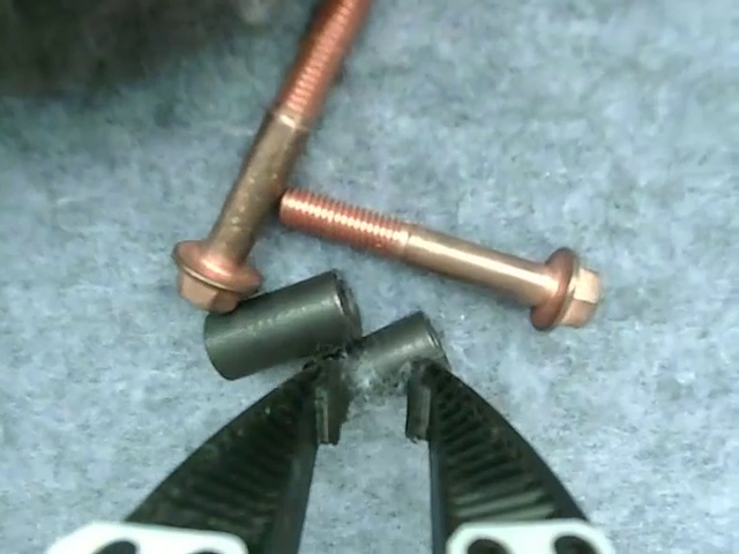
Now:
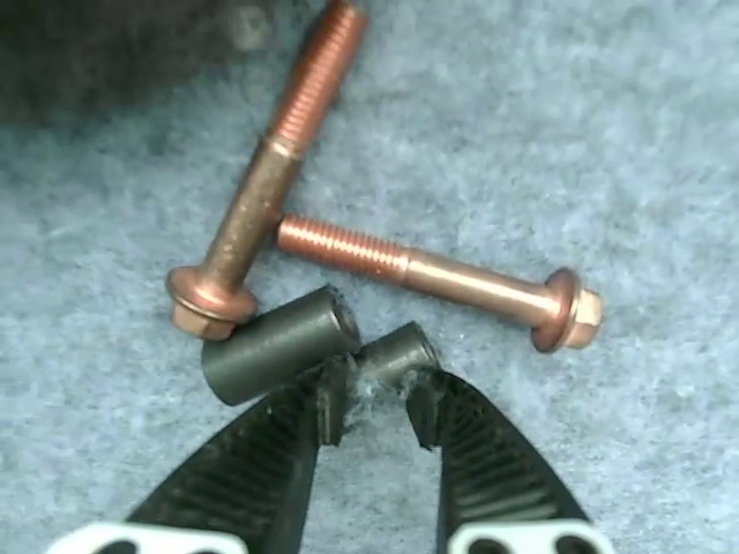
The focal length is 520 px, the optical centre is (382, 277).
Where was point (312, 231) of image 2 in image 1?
[313, 204]
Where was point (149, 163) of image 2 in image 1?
[155, 134]
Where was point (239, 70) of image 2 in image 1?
[245, 43]
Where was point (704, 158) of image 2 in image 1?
[704, 139]
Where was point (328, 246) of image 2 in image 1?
[329, 219]
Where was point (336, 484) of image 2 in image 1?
[334, 466]
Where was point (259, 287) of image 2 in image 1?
[261, 262]
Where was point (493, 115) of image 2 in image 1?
[494, 92]
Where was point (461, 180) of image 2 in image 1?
[461, 156]
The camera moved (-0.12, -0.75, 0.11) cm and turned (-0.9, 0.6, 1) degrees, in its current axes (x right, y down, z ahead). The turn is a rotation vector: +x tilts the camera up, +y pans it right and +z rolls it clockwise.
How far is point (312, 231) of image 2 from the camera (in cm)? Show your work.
Match in image 1: (313, 204)
Lens distortion: small
Corrected for the turn = (313, 204) rotated by (0.9, -0.6, -1) degrees = (306, 197)
Parallax in y = 197 - 231 = -34 px
Pixels from centre = 197 - 277 = -80 px
Depth = (focal length * move down - pixels from centre * move ahead) / parallax = (520 * (-0.75) - (-80) * 0.11) / (-34) = (-390 - (-8.8)) / (-34) = -381.2 / (-34) = 11.2 cm
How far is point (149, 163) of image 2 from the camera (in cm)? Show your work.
Match in image 1: (155, 134)
Lens distortion: small
Corrected for the turn = (155, 134) rotated by (0.9, -0.6, -1) degrees = (145, 129)
Parallax in y = 129 - 163 = -34 px
Pixels from centre = 129 - 277 = -148 px
Depth = (focal length * move down - pixels from centre * move ahead) / parallax = (520 * (-0.75) - (-148) * 0.11) / (-34) = (-390 - (-16.28)) / (-34) = -373.72 / (-34) = 11.0 cm
